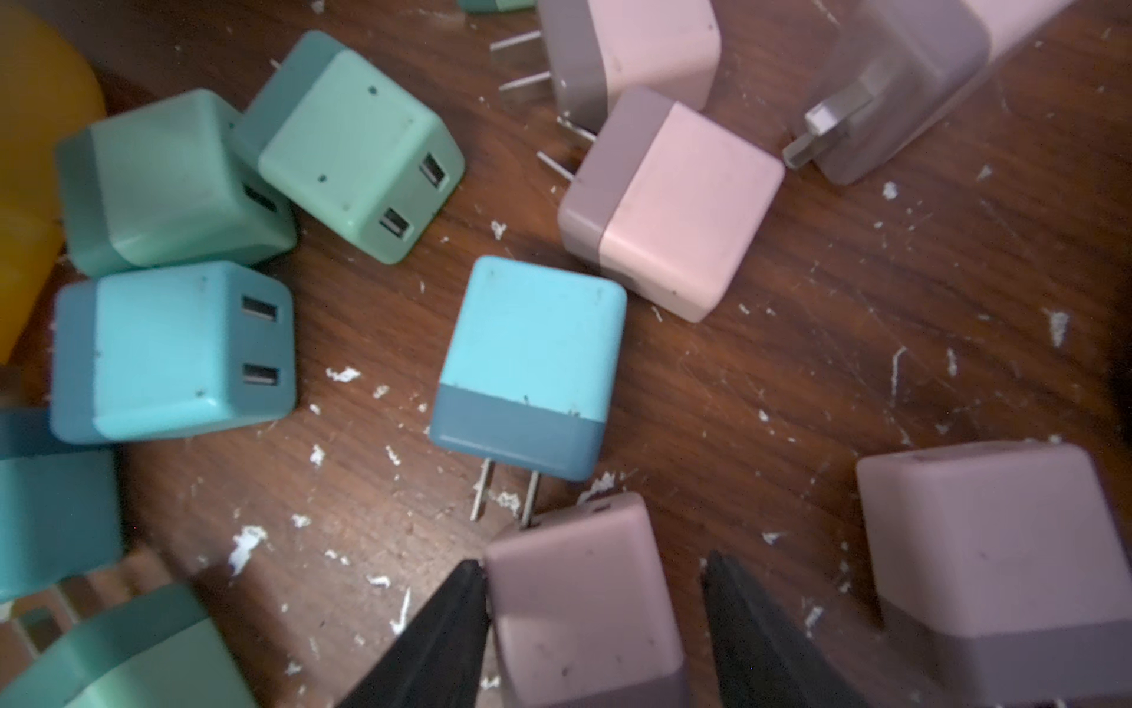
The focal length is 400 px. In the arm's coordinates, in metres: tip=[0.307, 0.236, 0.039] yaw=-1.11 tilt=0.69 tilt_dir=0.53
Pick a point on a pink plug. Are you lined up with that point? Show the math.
Pink plug: pixel (582, 606)
Spot straight below the gripper: (585, 582)
Gap right in the picture ≈ 0.000 m
Gap up in the picture ≈ -0.003 m
Picture right, in the arm's axes = (cos(yaw), sin(yaw)) = (cos(-1.11), sin(-1.11)) = (0.445, -0.896)
Picture up, in the arm's axes = (-sin(yaw), cos(yaw)) = (0.896, 0.445)
Move = gap right * picture right + gap up * picture up = 0.000 * (0.445, -0.896) + (-0.003) * (0.896, 0.445) = (-0.003, -0.001) m
Target = tip + move = (0.307, 0.236) + (-0.003, -0.001) = (0.304, 0.235) m
Distance to move = sqrt((-0.003)^2 + (-0.001)^2) = 0.003 m
Lined up (within 0.02 m)? 0.003 < 0.02, so yes
